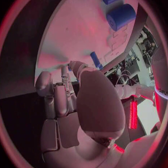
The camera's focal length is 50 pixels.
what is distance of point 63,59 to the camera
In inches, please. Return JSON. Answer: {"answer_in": 4.0}
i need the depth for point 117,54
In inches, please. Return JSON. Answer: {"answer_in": 9.5}
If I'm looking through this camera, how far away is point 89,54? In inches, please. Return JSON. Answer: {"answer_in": 5.6}
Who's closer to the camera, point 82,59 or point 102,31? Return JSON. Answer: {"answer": "point 102,31"}
